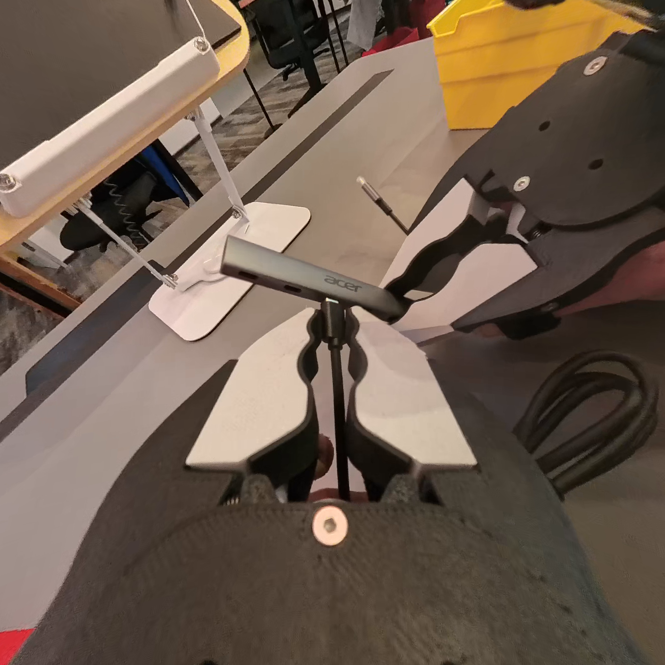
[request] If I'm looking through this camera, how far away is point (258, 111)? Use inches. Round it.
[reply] 144 in.
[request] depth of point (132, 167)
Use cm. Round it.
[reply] 147 cm.
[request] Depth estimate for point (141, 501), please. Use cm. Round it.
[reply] 6 cm.
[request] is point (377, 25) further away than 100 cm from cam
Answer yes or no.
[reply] Yes.
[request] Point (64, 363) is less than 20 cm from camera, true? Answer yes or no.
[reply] No.
